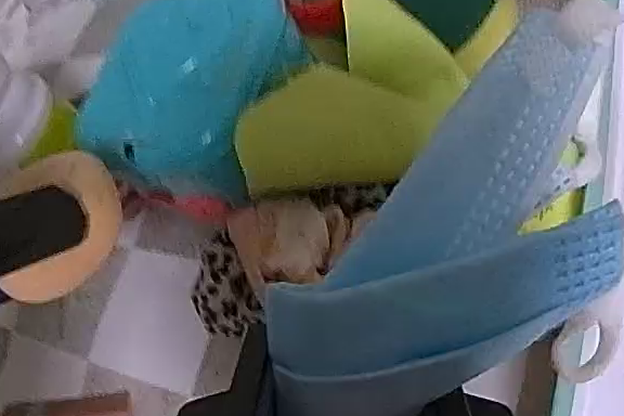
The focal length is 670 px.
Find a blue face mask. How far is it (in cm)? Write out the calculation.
Pixel: (436, 293)
Edge pixels: (394, 190), (544, 331)
Size in pixels = sqrt((544 - 394)^2 + (331 - 190)^2) = 206 px
Actual size ≈ 3.1 cm
Depth = focal length * actual size / size in pixels = 670 * 3.1 / 206 = 10.1 cm
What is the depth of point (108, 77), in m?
0.252
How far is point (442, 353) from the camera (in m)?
0.094
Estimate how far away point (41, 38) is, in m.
0.471
